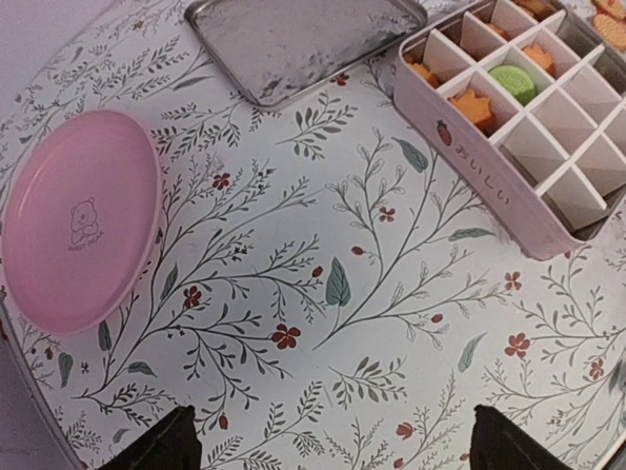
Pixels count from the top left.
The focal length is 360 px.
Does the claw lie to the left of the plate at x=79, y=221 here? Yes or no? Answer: no
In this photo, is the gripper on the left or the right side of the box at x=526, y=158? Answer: left
